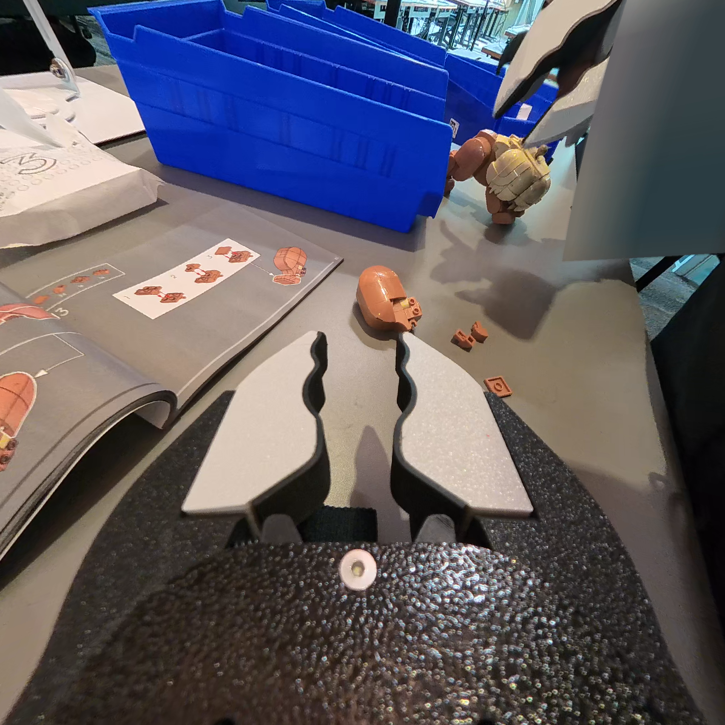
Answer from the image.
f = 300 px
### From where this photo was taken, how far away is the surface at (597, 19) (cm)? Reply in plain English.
I'd say 18.4 cm.

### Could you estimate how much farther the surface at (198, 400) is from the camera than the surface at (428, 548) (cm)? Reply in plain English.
About 12.3 cm further away.

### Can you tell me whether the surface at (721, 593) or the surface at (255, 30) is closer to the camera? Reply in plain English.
The surface at (721, 593) is closer.

